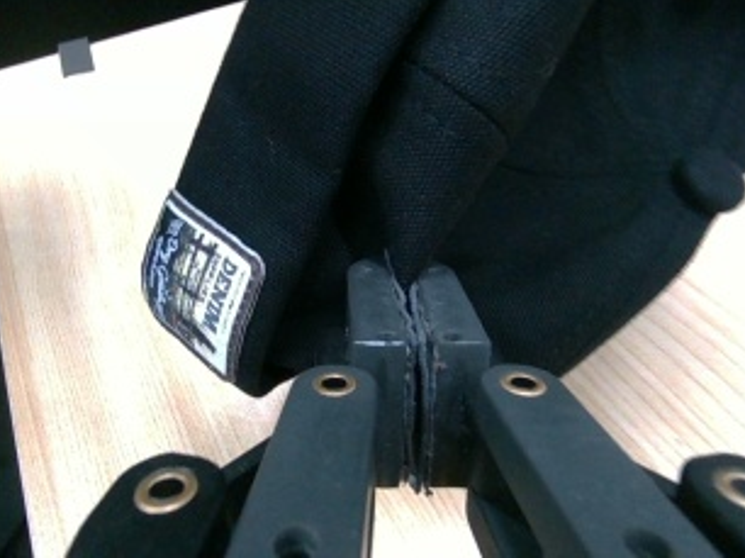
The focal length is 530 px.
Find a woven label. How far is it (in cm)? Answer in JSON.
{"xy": [203, 286], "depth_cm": 10.1}
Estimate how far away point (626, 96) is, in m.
0.143
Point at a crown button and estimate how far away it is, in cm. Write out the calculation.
Location: (709, 181)
Endpoints: (695, 155), (725, 210)
Size in pixels = √((725 - 695)² + (210 - 155)²) = 63 px
Real size ≈ 1.6 cm
Distance = focal length × real size / size in pixels = 530 × 1.6 / 63 = 13.5 cm
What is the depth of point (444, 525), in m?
0.157
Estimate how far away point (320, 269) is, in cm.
10.8
